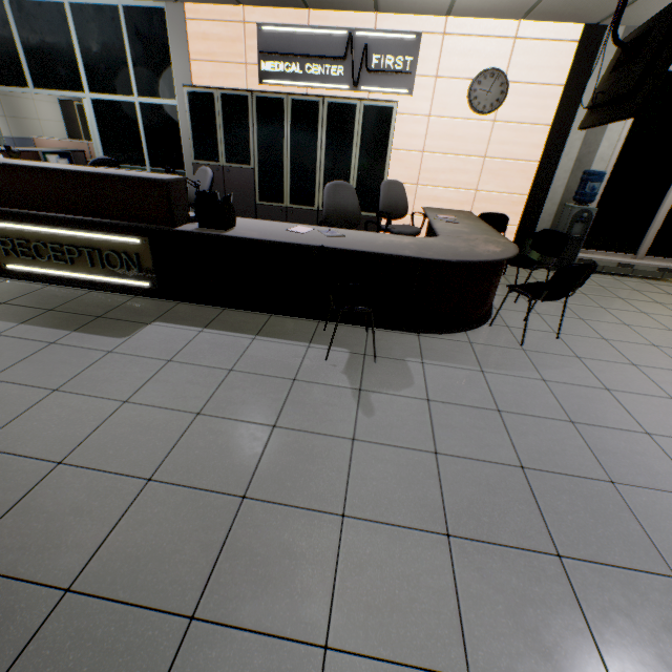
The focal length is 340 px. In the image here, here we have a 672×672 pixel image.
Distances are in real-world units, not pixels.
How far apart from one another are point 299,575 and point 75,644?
30.9 inches

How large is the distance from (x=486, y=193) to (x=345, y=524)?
19.3 ft

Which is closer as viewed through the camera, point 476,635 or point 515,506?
point 476,635

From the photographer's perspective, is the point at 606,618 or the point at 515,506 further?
the point at 515,506

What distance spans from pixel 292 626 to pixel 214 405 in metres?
1.33

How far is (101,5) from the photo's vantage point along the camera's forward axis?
530 cm

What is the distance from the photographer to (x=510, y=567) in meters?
1.48

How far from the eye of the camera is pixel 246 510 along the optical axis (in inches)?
63.5

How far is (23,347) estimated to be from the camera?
2641mm

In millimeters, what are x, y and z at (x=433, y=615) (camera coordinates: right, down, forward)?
(377, 1085, 1303)

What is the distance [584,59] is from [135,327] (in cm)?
678

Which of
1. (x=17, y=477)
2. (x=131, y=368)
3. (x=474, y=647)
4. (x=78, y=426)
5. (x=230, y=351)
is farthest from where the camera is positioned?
(x=230, y=351)

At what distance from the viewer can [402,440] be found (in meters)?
2.09

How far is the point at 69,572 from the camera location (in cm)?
133

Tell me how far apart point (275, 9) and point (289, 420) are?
6.13m

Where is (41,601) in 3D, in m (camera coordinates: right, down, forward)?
(-1.09, 0.98, 1.25)

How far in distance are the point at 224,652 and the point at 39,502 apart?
1.13 m

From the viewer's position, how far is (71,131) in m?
10.9

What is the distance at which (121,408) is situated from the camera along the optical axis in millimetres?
2137

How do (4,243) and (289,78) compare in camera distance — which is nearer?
(4,243)

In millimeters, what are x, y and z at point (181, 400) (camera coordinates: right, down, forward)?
(-1036, 432, 2248)

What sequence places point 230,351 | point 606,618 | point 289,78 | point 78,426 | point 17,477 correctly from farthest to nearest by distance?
point 289,78
point 230,351
point 78,426
point 17,477
point 606,618

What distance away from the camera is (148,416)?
2.10 m
